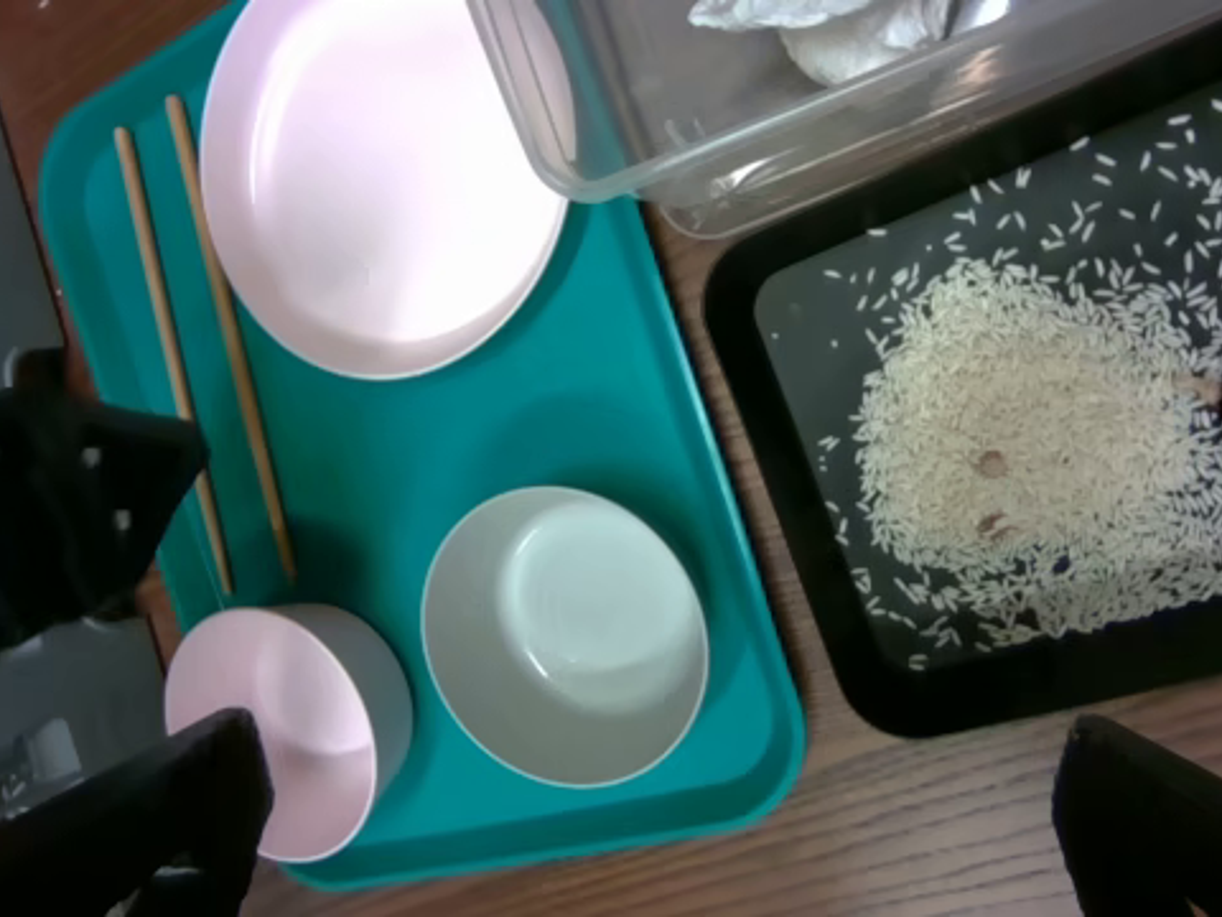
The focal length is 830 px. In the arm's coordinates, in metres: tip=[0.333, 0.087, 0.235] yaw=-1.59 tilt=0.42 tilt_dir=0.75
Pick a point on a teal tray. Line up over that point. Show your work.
Teal tray: pixel (566, 408)
Going straight down, the gripper lands at: (839, 470)
Error right in the picture ≈ -0.115 m
Error up in the picture ≈ 0.020 m
Picture right, in the arm's axes = (cos(yaw), sin(yaw)) = (cos(-1.59), sin(-1.59)) = (-0.019, -1.000)
Picture up, in the arm's axes = (-sin(yaw), cos(yaw)) = (1.000, -0.019)
Move = error right × picture right + error up × picture up = -0.115 × (-0.019, -1.000) + 0.020 × (1.000, -0.019) = (0.022, 0.115) m
Goal = tip + move = (0.333, 0.087) + (0.022, 0.115) = (0.355, 0.202) m
Length of the move = √(0.022² + 0.115²) = 0.117 m
Lined up before the move (within 0.02 m)? 0.117 ≥ 0.02, so no
